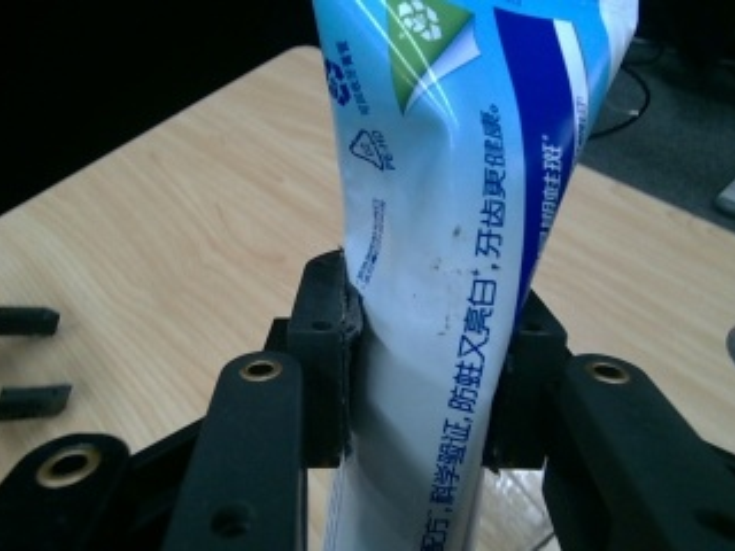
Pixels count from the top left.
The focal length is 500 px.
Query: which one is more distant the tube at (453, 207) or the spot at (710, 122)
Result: the spot at (710, 122)
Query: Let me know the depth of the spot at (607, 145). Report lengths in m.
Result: 1.387 m
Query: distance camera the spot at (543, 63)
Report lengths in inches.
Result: 2.6 in
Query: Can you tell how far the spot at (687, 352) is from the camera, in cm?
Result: 31.3 cm
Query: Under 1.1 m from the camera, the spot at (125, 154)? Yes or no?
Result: yes
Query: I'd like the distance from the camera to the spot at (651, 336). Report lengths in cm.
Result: 32.2 cm
